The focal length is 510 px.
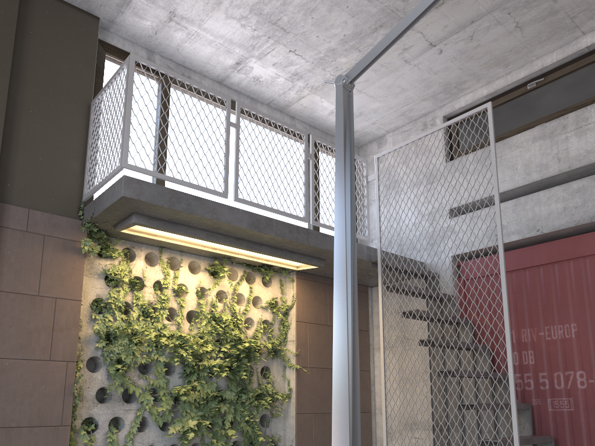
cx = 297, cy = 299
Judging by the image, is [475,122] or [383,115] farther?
[383,115]

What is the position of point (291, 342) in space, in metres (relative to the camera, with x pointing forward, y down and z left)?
(5.67, 0.48, 0.07)

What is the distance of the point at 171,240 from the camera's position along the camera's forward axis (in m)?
4.62

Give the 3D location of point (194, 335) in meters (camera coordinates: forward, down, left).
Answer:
(5.00, 0.35, 1.01)

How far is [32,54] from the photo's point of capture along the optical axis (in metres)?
4.27

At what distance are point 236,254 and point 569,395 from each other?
11.3 feet

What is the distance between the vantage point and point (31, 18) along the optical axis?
431 cm

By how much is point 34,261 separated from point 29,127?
44.2 inches

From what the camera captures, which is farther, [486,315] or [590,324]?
[486,315]

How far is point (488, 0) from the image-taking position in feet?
14.8

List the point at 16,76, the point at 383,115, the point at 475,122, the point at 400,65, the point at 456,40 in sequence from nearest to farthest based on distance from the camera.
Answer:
the point at 16,76
the point at 456,40
the point at 400,65
the point at 475,122
the point at 383,115

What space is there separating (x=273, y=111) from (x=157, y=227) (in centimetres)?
278

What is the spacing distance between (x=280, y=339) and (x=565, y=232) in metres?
3.09

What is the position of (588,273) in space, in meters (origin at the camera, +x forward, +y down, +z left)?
(4.75, -0.25, -2.71)

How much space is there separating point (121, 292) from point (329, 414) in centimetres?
267

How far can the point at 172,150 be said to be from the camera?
17.0 feet

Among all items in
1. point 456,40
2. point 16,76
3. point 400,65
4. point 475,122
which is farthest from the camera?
point 475,122

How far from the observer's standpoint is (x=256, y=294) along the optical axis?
5587mm

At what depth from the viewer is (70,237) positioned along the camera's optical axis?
4238 mm

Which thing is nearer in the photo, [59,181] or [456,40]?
[59,181]

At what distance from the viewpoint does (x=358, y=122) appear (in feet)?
21.3

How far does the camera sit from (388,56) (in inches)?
207

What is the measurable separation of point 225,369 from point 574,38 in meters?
4.71
